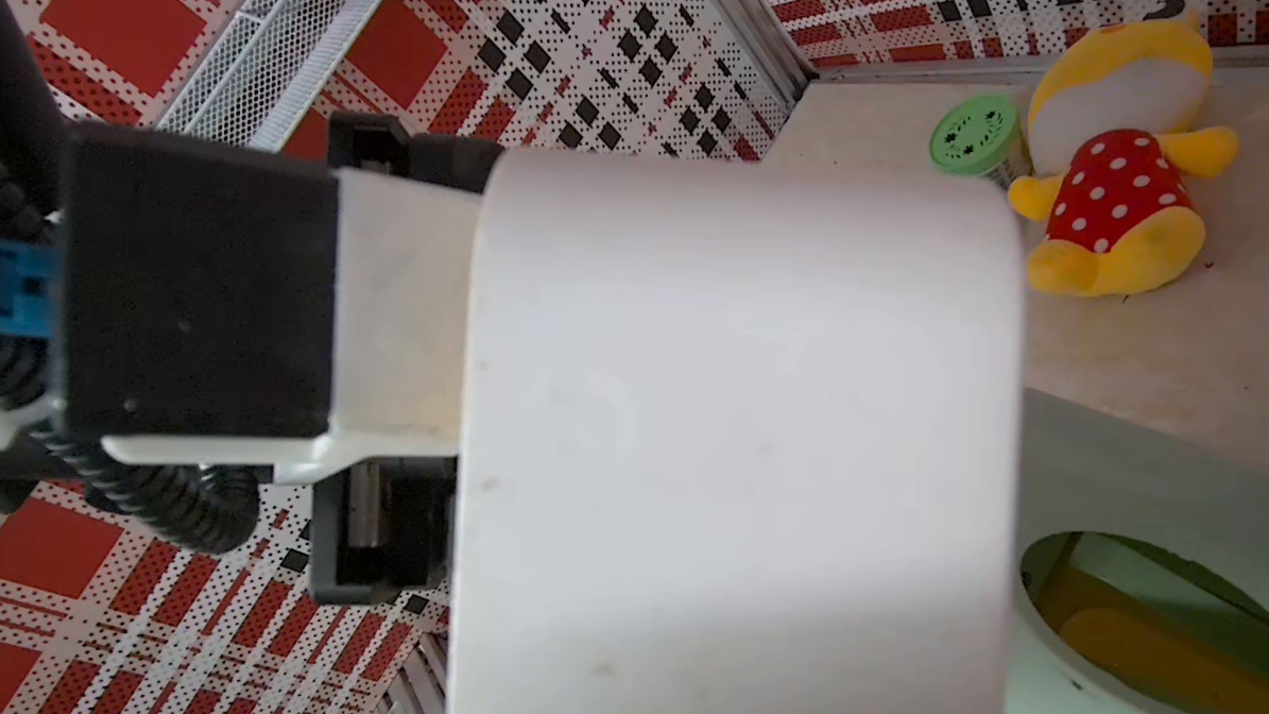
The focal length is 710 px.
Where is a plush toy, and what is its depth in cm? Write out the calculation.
Location: (1112, 135)
Endpoints: (1082, 38), (1156, 287)
Apparent span = √((1156 - 1082)² + (287 - 38)²) = 260 px
True span ≈ 17.0 cm
Depth = focal length × true span / apparent span = 710 × 17.0 / 260 = 46.4 cm
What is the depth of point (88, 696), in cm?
62.9
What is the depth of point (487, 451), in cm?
6.9
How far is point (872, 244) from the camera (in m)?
0.073
